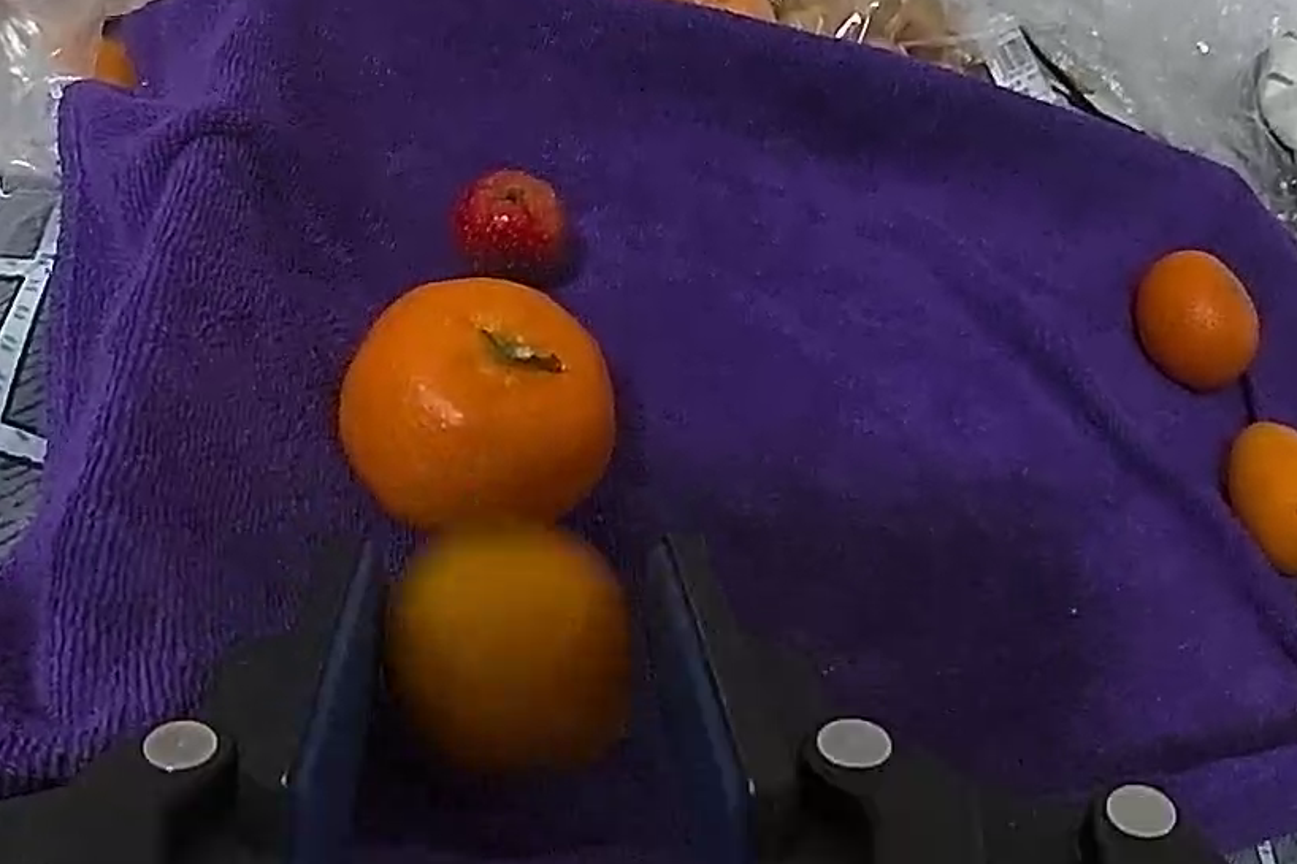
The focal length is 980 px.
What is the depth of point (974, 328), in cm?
22.7
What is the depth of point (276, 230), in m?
0.166
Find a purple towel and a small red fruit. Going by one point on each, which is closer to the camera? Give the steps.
Purple towel: pixel (847, 244), depth ≈ 23.9 cm
Small red fruit: pixel (509, 221), depth ≈ 19.0 cm
Depths: 19.0 < 23.9
Answer: small red fruit
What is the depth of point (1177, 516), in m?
0.195
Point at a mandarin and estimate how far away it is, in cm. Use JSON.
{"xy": [478, 401], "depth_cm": 13.6}
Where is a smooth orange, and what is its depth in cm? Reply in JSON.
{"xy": [506, 647], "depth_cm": 10.9}
